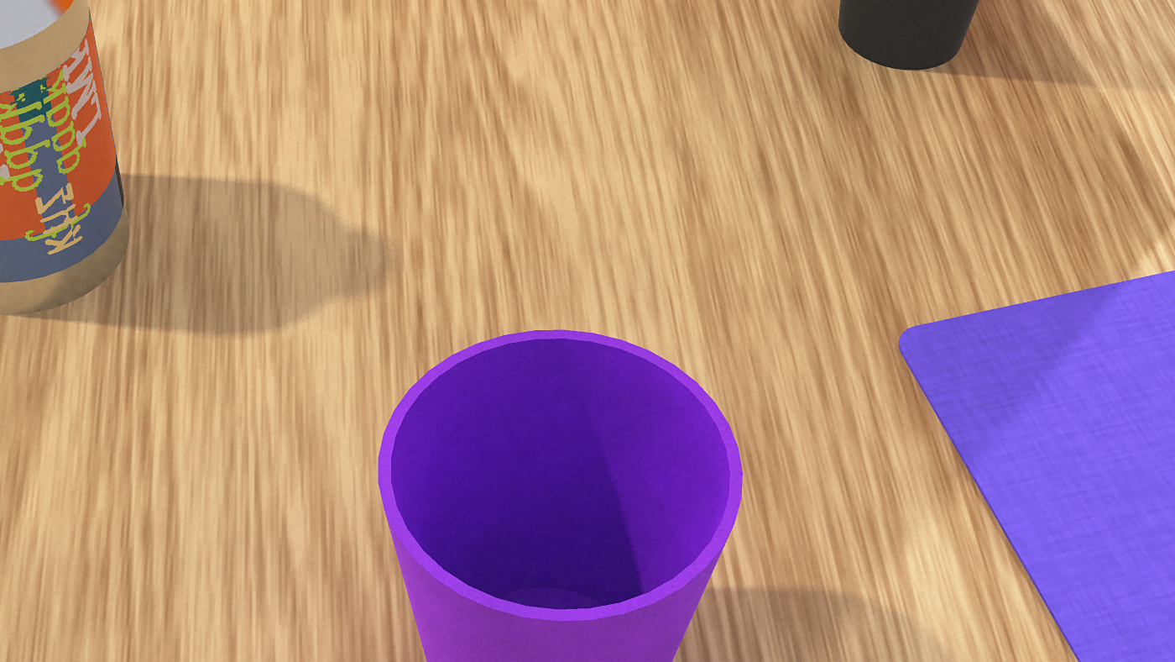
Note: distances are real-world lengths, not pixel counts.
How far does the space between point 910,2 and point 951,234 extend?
0.303 ft

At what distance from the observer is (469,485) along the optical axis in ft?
1.547

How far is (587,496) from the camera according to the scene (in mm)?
484

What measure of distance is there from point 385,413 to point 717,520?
0.517 feet

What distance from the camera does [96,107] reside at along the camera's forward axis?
545 millimetres

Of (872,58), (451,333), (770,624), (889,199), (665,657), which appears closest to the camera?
(665,657)

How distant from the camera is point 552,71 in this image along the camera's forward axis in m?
0.668

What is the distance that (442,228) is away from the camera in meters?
0.609

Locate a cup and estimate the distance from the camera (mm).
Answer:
[557,500], 487 mm

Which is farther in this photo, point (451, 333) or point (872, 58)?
point (872, 58)

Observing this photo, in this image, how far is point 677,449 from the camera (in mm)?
454

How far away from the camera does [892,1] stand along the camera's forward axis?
65.6cm

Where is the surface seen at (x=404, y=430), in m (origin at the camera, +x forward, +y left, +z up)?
(0.432, 0.044, -0.024)

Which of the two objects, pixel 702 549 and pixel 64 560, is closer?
pixel 702 549

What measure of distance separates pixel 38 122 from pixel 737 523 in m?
0.237

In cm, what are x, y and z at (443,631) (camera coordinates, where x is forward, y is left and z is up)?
(42.3, 3.4, -7.1)

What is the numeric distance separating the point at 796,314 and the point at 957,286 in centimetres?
5.8

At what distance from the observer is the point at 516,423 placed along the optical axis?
0.467 m
